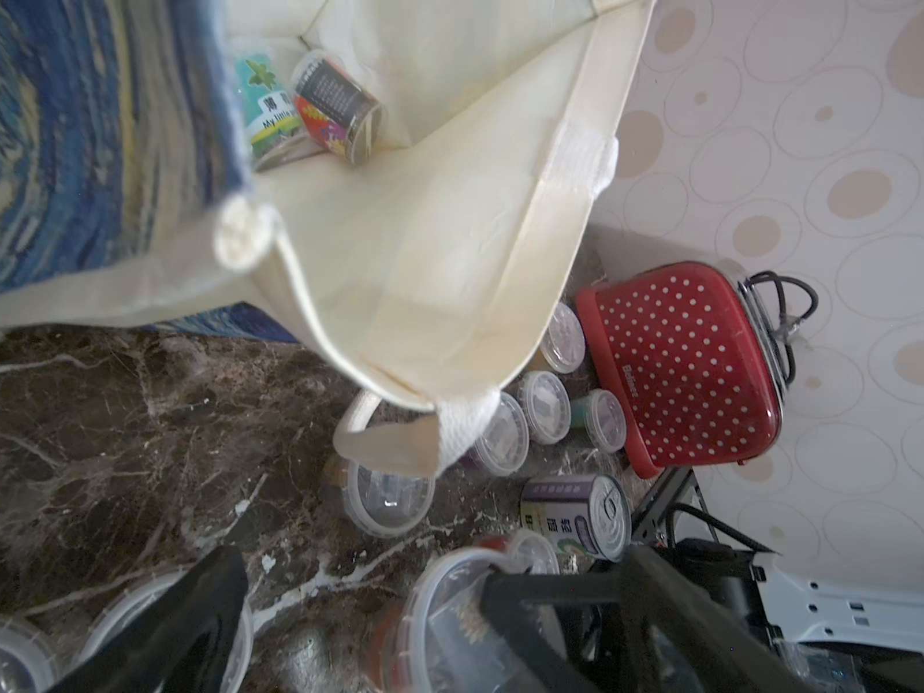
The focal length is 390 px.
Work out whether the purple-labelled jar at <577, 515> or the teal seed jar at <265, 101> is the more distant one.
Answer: The purple-labelled jar.
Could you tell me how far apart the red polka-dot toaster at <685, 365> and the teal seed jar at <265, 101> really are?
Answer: About 0.528 m.
